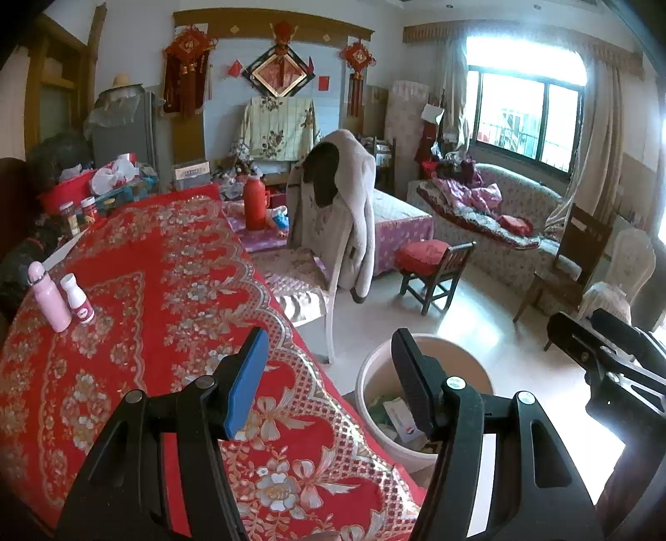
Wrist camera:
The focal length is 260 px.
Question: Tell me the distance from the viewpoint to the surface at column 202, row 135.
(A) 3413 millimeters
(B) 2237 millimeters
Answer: (B)

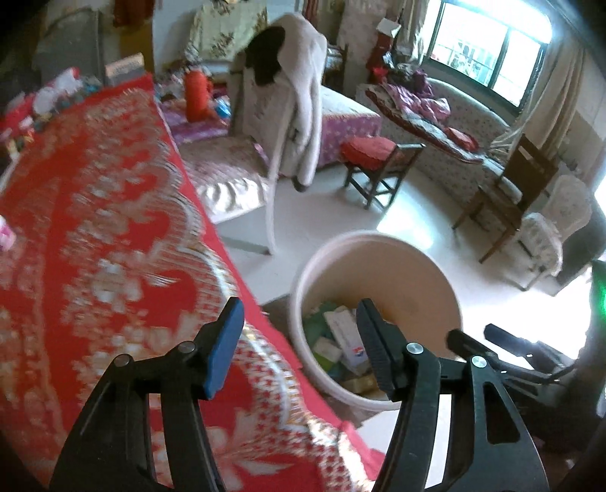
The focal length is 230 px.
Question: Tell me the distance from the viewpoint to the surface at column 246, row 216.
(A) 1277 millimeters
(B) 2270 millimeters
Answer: (A)

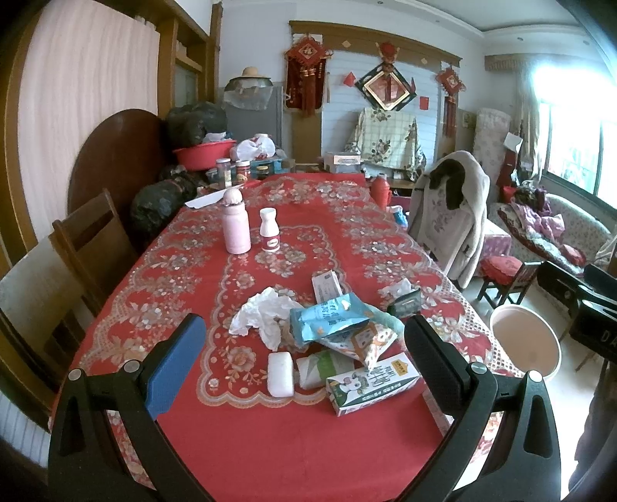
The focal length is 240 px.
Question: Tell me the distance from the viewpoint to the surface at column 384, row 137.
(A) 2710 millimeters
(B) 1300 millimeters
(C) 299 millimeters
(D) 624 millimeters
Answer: (A)

